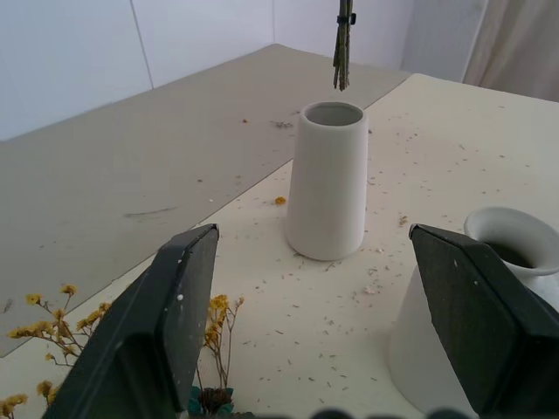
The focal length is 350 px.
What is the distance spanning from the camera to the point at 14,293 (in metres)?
0.320

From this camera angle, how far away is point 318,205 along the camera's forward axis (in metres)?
0.302

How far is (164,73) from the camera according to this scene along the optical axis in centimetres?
70.7

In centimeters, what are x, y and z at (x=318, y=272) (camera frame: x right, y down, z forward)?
(3.7, 5.9, 33.6)

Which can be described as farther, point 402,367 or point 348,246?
point 348,246

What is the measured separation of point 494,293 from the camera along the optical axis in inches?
2.61

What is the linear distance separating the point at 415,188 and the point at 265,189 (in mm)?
189

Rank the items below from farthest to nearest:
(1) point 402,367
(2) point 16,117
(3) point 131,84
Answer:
(3) point 131,84 > (2) point 16,117 > (1) point 402,367

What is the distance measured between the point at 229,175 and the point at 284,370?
27.0 cm

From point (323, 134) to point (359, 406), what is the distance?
20.1cm

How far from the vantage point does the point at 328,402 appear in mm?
246

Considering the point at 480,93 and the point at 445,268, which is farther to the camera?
the point at 480,93

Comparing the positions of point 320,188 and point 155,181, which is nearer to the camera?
point 320,188

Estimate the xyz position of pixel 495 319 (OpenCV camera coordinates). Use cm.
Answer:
(4.1, 2.1, 6.5)

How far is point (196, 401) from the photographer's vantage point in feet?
0.744

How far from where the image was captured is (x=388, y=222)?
1.270ft

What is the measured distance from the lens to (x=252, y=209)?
1.343 feet

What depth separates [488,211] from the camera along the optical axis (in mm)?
192

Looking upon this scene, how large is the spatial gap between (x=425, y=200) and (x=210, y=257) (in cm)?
37.1

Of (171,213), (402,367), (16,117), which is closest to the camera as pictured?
(402,367)

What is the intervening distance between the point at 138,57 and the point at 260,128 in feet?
0.986

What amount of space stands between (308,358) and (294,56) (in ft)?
2.518

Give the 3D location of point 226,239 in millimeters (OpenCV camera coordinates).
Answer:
(-58, 30, 373)
